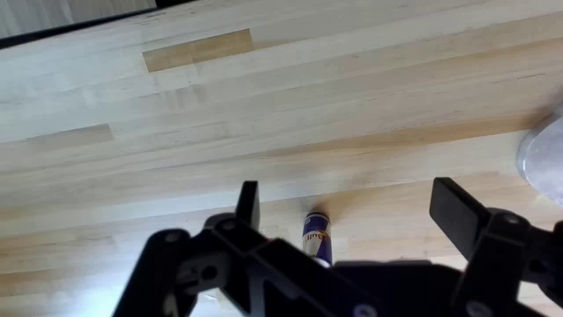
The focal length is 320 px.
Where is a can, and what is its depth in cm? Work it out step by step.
Pixel: (316, 234)
Edge pixels: (302, 237), (331, 236)
Size in the image = √((331 - 302)² + (237 - 236)²) = 29 px
Real size ≈ 5.2 cm
Depth = focal length · real size / size in the image = 320 · 5.2 / 29 = 57.4 cm
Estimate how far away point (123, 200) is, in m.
0.654
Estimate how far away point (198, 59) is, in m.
0.531
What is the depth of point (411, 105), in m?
0.521
